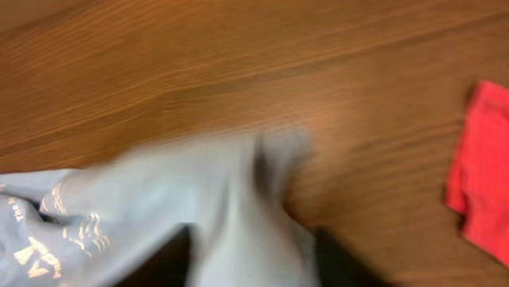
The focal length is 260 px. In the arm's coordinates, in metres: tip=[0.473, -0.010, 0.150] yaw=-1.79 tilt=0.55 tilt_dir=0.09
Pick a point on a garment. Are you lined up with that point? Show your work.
Garment: at (478, 184)
Where the gripper would land: (282, 194)
Offset right in the picture ≈ 0.158 m
Offset up in the picture ≈ 0.014 m
Picture right, in the arm's axes = (cos(yaw), sin(yaw)) = (cos(-1.79), sin(-1.79)) = (-0.217, -0.976)
Picture up, in the arm's axes = (-sin(yaw), cos(yaw)) = (0.976, -0.217)
Move = offset right × picture right + offset up × picture up = 0.158 × (-0.217, -0.976) + 0.014 × (0.976, -0.217) = (-0.021, -0.157) m
New position = tip + move = (0.473, -0.010) + (-0.021, -0.157) = (0.452, -0.167) m
Distance to move = √((-0.021)² + (-0.157)²) = 0.158 m
Lined up (within 0.02 m)? 0.158 ≥ 0.02, so no
